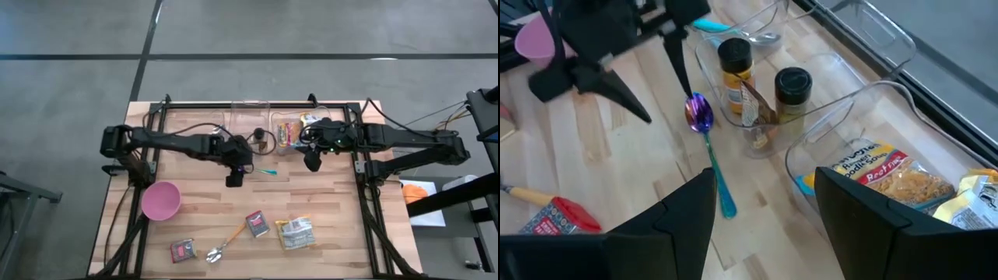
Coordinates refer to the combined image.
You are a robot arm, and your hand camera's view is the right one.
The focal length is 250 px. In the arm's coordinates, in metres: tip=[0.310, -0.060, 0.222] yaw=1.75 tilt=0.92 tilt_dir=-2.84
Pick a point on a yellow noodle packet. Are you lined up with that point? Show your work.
Yellow noodle packet: pixel (879, 175)
Where the gripper would land if lowered vertically: (786, 252)
Error right in the image ≈ 0.107 m
Error up in the image ≈ 0.067 m
Image right, in the arm's axes = (cos(yaw), sin(yaw)) = (cos(1.75), sin(1.75)) = (-0.178, 0.984)
Image up, in the arm's axes = (-sin(yaw), cos(yaw)) = (-0.984, -0.178)
Move = error right · image right + error up · image up = 0.107 · (-0.178, 0.984) + 0.067 · (-0.984, -0.178) = (-0.085, 0.093) m
Target = tip + move = (0.310, -0.060) + (-0.085, 0.093) = (0.225, 0.033) m
Length of the move = √((-0.085)² + 0.093²) = 0.126 m
Lined up (within 0.02 m)? 0.126 ≥ 0.02, so no
